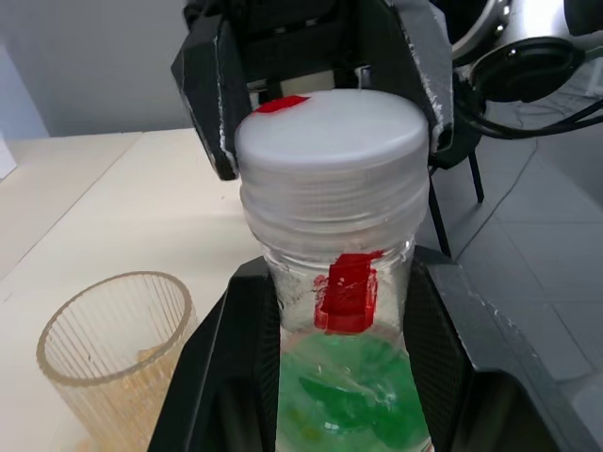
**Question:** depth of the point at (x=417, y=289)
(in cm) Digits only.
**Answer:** 7.4

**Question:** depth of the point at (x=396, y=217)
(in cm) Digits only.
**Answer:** 6.9

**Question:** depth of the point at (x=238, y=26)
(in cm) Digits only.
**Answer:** 11.4

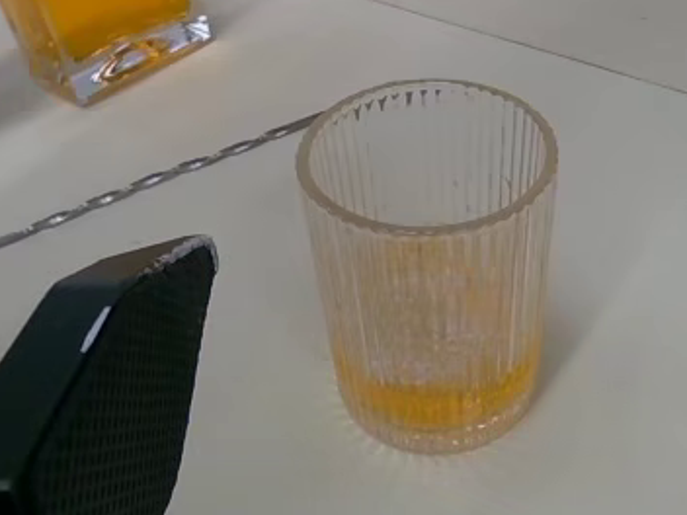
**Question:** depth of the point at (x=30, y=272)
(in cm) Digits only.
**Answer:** 31.0

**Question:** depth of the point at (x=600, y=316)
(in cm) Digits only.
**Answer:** 26.2

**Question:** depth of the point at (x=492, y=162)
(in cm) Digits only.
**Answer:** 21.1

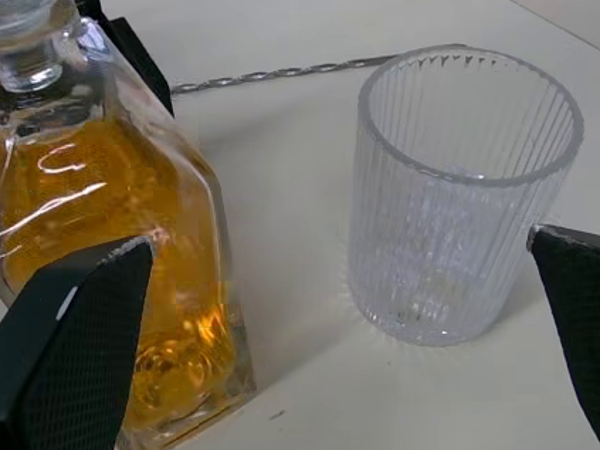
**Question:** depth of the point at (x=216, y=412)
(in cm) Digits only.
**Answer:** 20.0

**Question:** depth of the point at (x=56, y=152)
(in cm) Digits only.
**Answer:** 13.2

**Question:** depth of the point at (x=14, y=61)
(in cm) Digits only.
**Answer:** 12.1

